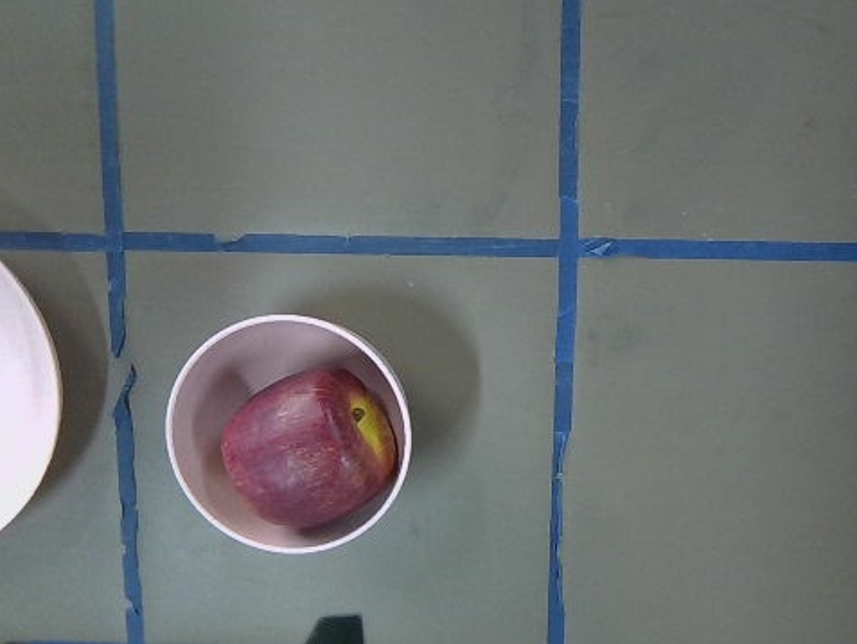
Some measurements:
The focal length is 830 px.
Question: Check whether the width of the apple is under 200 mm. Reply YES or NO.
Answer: YES

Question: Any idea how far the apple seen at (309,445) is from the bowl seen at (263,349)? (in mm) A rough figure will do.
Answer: The estimated distance from the bowl seen at (263,349) to the apple seen at (309,445) is 81 mm.

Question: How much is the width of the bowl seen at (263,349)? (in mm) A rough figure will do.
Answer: The bowl seen at (263,349) is approximately 118 mm in width.

